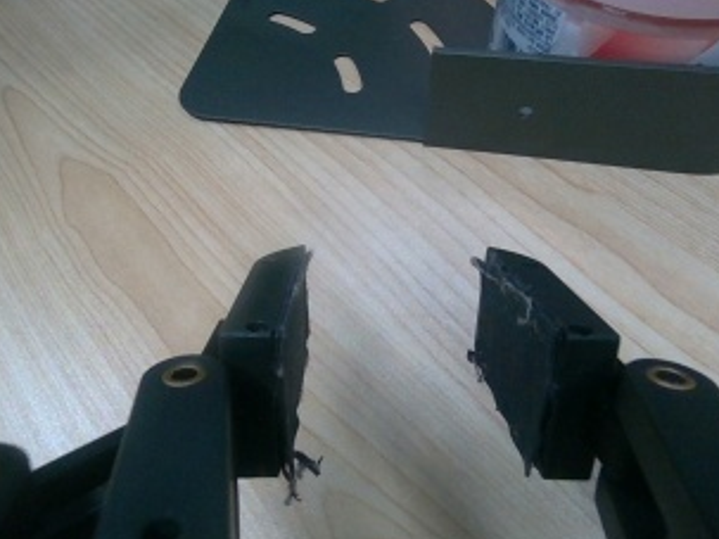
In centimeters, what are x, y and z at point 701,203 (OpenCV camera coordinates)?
(11.4, -2.2, 17.4)

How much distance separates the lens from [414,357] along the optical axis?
149 mm

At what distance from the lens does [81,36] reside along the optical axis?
0.773 feet

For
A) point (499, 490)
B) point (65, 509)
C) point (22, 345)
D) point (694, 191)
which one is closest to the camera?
point (65, 509)

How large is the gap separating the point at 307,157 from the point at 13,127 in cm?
12.5

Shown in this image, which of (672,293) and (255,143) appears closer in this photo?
(672,293)

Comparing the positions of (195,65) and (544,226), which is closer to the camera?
(544,226)

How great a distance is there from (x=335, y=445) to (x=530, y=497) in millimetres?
50

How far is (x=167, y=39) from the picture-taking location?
0.762ft

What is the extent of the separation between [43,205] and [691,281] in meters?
0.219

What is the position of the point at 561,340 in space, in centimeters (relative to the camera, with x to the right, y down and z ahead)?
(2.8, 1.0, 7.2)

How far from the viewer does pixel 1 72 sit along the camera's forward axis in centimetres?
22.4

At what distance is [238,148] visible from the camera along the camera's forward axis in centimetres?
19.4

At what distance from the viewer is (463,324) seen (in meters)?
0.154

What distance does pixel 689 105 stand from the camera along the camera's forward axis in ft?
0.522

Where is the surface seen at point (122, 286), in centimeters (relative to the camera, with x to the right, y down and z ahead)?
(-7.7, 0.5, 16.4)

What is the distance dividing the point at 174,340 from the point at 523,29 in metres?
0.150

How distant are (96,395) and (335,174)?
0.105 m

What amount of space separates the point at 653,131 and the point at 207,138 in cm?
15.7

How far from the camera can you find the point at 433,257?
16.6 centimetres

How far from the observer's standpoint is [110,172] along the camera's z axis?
0.190 meters

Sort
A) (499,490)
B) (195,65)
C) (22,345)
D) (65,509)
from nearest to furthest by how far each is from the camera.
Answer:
(65,509), (499,490), (22,345), (195,65)

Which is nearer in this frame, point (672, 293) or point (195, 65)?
point (672, 293)
